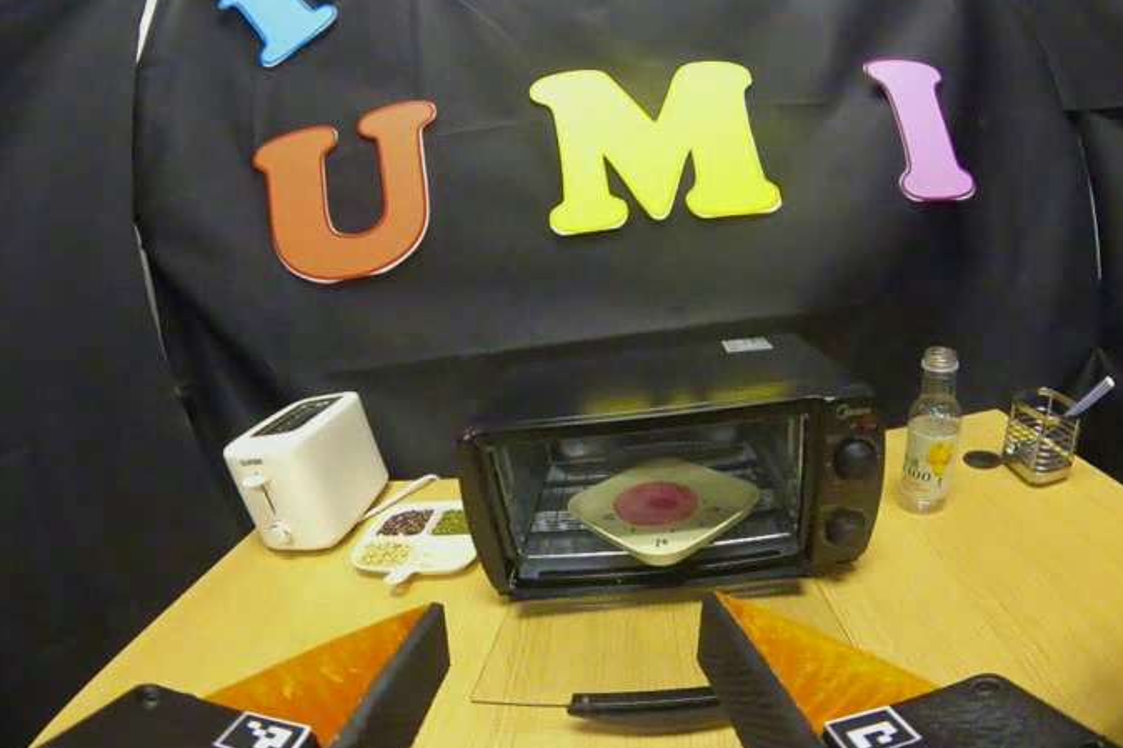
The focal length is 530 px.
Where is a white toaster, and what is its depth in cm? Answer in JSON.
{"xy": [305, 462], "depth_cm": 52.2}
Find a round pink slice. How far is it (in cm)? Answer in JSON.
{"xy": [653, 503], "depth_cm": 44.1}
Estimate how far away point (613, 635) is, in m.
0.374
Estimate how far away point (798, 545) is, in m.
0.386
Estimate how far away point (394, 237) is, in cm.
69.5
